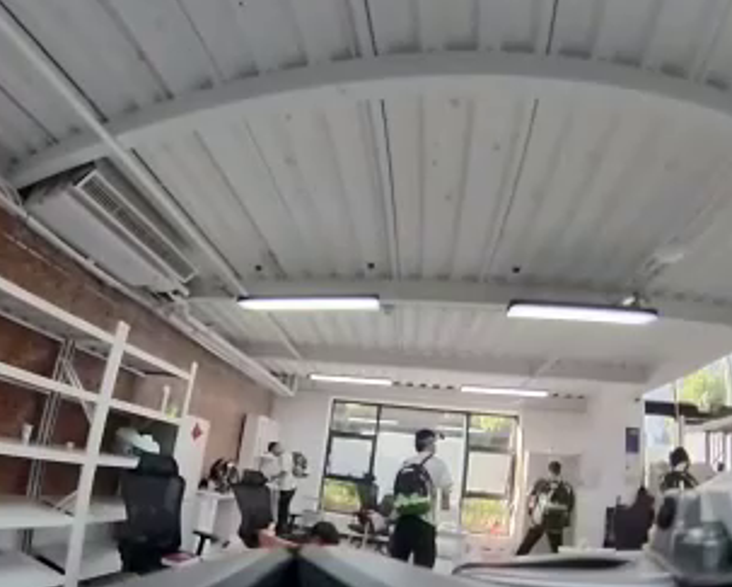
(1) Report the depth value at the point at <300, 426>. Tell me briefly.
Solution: Approximately 5.16 meters.
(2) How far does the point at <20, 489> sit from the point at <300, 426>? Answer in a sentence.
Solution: They're about 3.93 meters apart.
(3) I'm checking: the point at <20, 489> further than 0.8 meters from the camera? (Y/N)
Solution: Y.
